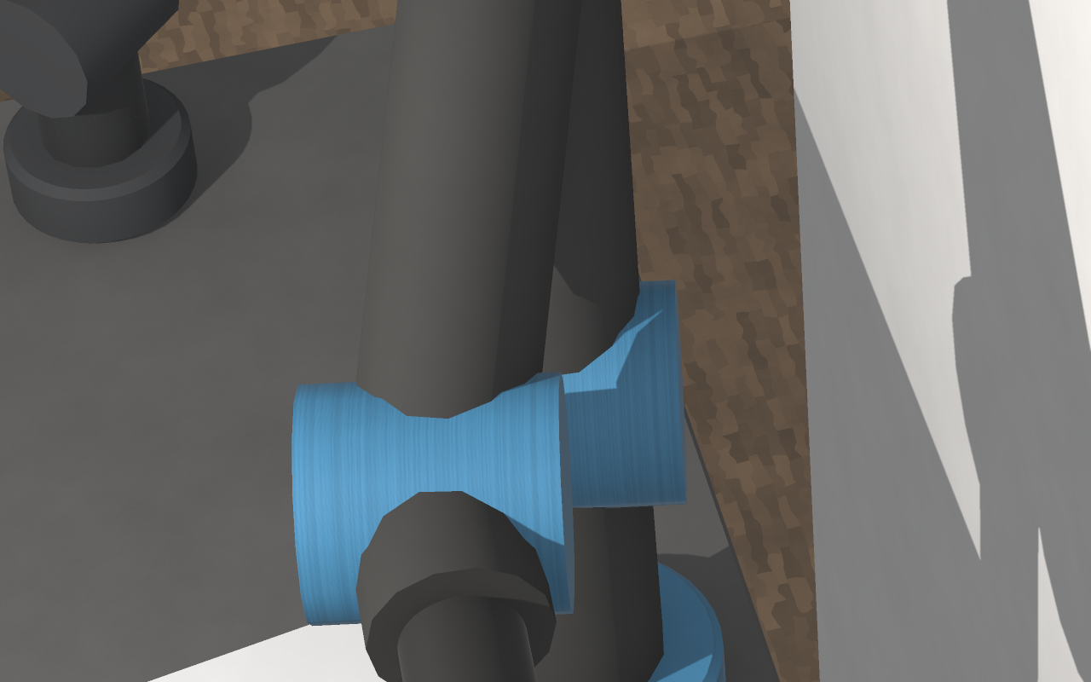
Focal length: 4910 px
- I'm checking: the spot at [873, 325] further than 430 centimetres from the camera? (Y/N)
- N
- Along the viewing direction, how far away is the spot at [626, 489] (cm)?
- I'd estimate 194 centimetres.
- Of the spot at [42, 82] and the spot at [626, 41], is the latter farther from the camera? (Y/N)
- Y
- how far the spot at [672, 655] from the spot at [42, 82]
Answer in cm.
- 42 centimetres or so.
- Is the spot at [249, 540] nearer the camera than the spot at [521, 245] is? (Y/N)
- N
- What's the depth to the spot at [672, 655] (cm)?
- The spot at [672, 655] sits about 206 centimetres away.
